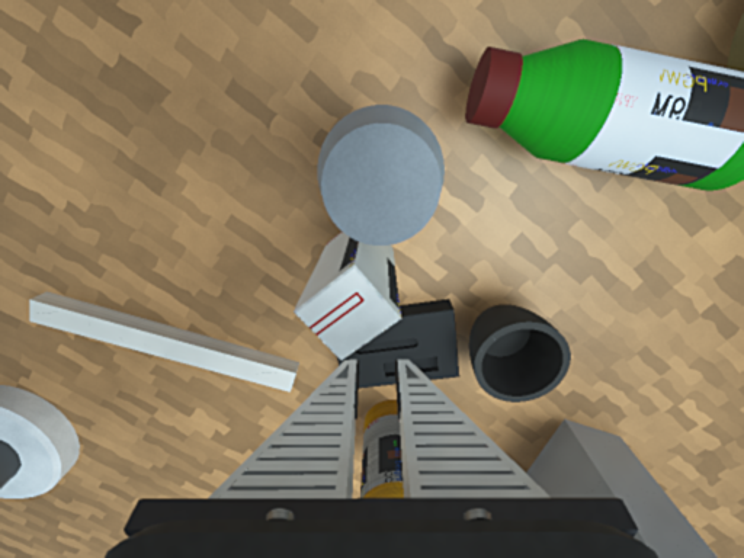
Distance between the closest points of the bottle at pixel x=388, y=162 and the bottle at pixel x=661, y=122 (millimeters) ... 22
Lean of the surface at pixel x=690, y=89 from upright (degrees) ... 65
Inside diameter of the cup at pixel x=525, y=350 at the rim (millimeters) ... 43
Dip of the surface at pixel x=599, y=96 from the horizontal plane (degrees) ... 3
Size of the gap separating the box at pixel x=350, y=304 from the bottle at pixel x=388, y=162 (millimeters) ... 8
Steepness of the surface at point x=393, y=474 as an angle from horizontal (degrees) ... 90
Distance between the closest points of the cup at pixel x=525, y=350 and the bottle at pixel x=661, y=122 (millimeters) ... 77
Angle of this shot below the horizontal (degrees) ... 68
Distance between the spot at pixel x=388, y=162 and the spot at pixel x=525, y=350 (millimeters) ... 180
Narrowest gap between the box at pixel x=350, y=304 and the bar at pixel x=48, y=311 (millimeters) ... 73
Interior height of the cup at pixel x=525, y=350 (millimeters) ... 32
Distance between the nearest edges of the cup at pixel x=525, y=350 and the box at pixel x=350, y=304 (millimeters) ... 62
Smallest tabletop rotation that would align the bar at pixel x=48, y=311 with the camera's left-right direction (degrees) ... 18
